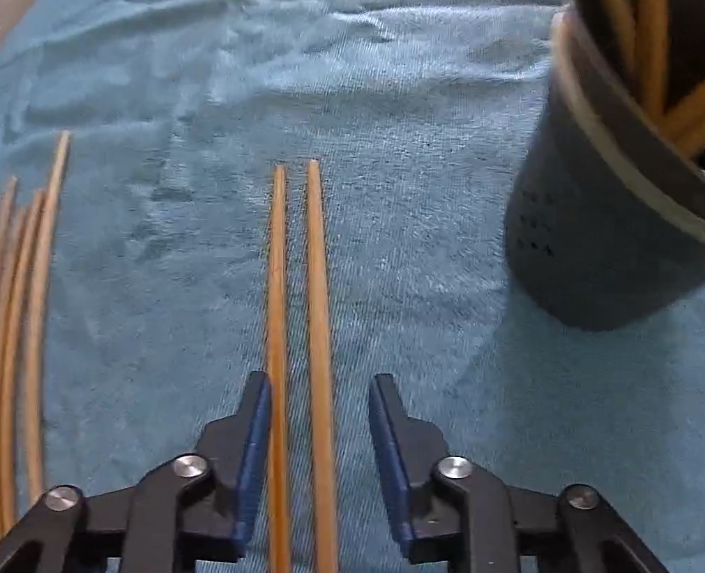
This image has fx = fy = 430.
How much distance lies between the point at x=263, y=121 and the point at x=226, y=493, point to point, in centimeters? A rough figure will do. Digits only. 16
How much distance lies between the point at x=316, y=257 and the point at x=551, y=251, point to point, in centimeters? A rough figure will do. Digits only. 8
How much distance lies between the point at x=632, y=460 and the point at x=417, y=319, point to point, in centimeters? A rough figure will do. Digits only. 10
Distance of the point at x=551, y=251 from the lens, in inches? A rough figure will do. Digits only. 5
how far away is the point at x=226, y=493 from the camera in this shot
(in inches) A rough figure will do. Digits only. 3
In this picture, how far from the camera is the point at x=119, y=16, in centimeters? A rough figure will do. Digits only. 24
